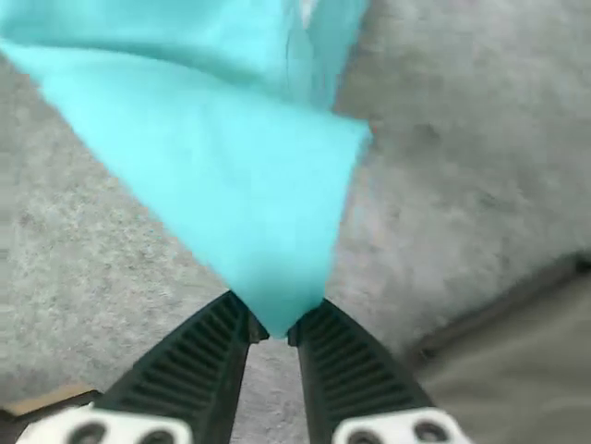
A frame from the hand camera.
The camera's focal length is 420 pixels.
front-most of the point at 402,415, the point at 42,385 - The point at 402,415.
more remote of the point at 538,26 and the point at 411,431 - The point at 538,26.
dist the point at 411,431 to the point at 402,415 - 0.3 cm.
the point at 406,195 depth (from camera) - 22.4 cm.
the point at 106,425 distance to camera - 7.1 cm.
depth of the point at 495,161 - 21.8 cm.
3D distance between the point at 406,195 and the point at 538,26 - 9.9 cm.
